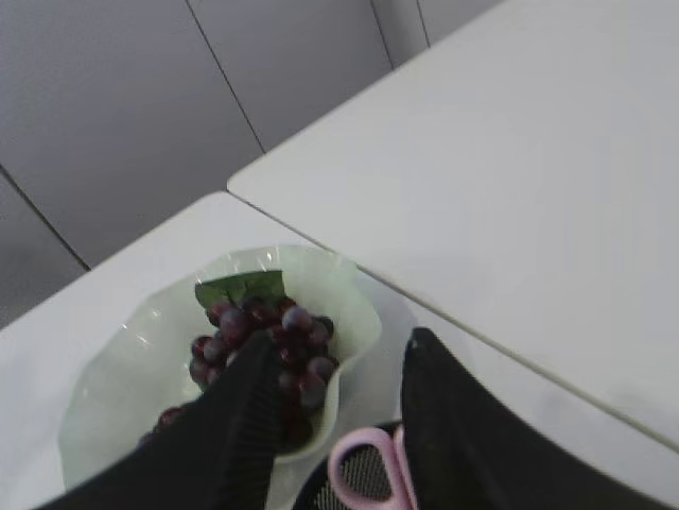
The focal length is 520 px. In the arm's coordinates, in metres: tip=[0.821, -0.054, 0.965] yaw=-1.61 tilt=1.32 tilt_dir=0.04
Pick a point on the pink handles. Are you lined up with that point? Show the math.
Pink handles: at (365, 468)
Where the gripper would land if lowered vertically: (408, 486)
Gap right in the picture ≈ -0.017 m
Gap up in the picture ≈ 0.013 m
Picture right, in the arm's axes = (cos(yaw), sin(yaw)) = (cos(-1.61), sin(-1.61)) = (-0.039, -0.999)
Picture up, in the arm's axes = (-sin(yaw), cos(yaw)) = (0.999, -0.039)
Move = gap right * picture right + gap up * picture up = -0.017 * (-0.039, -0.999) + 0.013 * (0.999, -0.039) = (0.014, 0.016) m
Goal = tip + move = (0.821, -0.054) + (0.014, 0.016) = (0.835, -0.038) m
Distance to move = sqrt(0.014^2 + 0.016^2) = 0.021 m
Lined up (within 0.02 m)? 0.021 >= 0.02, so no
